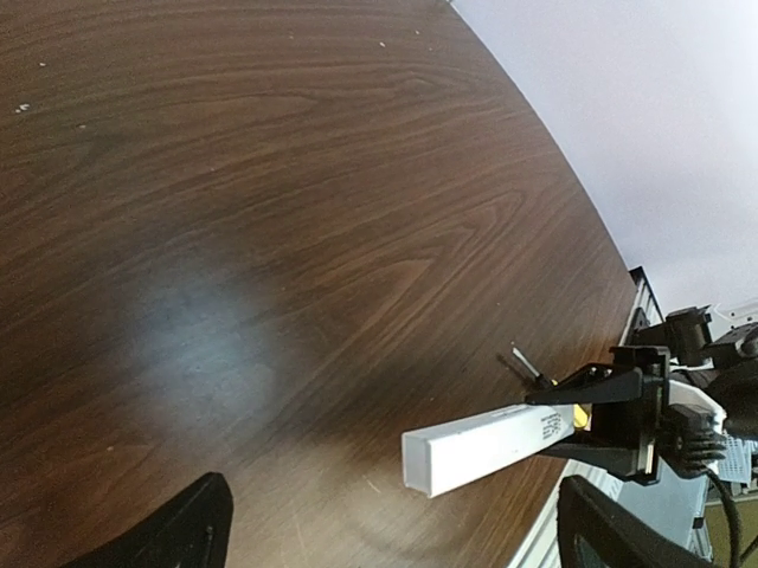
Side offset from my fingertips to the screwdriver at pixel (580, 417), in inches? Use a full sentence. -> The lateral move that lines the hand up with the screwdriver at pixel (580, 417) is 5.7 in right.
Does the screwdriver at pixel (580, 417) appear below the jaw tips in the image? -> No.
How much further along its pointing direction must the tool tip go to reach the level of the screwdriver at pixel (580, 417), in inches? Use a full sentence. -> In the gripper's forward direction, the gap from the tips to the screwdriver at pixel (580, 417) measures 5.8 in.
